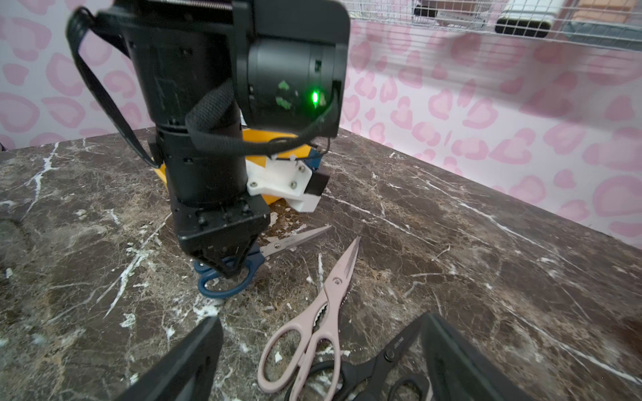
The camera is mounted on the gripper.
Input: Operator check: the black scissors at x=382, y=361 left or right of TCP? Tell me briefly.
Output: Right for the black scissors at x=382, y=361.
Input: Please find the distance between the pink scissors at x=326, y=305 and the gripper's fingertips. No need to be exact. Tell me briefly.
Output: 16 centimetres, roughly.
Input: remaining end effector advance to the black scissors at x=382, y=361? No need to be exact. Tell me briefly.
Output: It's 6 centimetres.
Input: Which vertical way does the arm shift, in its camera's picture, to aim straight at the black scissors at x=382, y=361? Tell me briefly.
Output: Down, in the camera frame.
